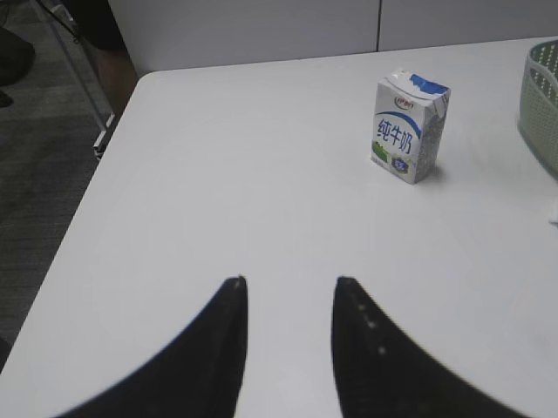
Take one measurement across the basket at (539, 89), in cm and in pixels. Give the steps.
Real size ~ 13.3 cm
Edge pixels: (538, 44), (538, 158)
Size in pixels = 158 - 44 = 114 px
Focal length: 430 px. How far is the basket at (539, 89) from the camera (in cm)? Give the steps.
Depth = focal length * real size / size in pixels = 430 * 13.3 / 114 = 50.2 cm
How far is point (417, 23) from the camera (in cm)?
68.8
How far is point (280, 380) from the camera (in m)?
0.355
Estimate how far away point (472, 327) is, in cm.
37.1
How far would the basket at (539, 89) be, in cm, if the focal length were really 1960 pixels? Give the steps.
Depth = focal length * real size / size in pixels = 1960 * 13.3 / 114 = 228.7 cm
